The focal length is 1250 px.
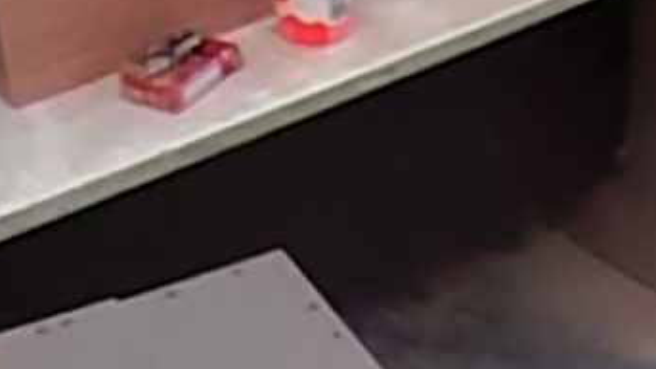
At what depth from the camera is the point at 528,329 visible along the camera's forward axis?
1.80 metres

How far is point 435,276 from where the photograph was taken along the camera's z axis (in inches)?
72.82

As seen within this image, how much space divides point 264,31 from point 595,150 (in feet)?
2.95

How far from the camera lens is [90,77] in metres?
0.97

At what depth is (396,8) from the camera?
1.05 metres

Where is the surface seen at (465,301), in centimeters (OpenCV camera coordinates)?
(20.1, 17.0, 184.0)

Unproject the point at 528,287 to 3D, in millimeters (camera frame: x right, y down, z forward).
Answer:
(296, 152, 1860)

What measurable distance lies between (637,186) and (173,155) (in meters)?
1.18

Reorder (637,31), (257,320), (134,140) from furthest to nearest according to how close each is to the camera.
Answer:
(637,31) → (134,140) → (257,320)

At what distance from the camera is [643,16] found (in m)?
1.78

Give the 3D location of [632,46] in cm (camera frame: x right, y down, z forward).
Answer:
(43.4, -19.7, 178.2)

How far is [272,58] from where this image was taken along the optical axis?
1009 millimetres

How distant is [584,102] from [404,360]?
0.43m

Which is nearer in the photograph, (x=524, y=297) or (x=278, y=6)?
(x=278, y=6)

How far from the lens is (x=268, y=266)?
83.8 centimetres

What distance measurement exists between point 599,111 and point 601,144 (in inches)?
2.83

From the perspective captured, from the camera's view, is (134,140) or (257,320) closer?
(257,320)

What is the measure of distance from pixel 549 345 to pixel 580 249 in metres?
0.21

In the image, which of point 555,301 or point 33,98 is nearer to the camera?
point 33,98

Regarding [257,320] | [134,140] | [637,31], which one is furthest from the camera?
[637,31]

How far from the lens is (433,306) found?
1828 mm

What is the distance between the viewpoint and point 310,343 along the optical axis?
77.8cm

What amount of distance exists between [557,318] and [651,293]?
17.4cm
